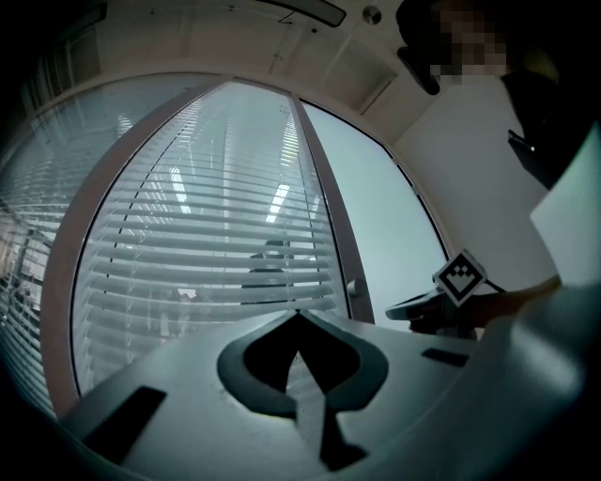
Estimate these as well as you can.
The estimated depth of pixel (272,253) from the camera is 19.6 cm.
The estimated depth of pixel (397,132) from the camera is 113.7 cm.
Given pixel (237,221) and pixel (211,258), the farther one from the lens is pixel (237,221).
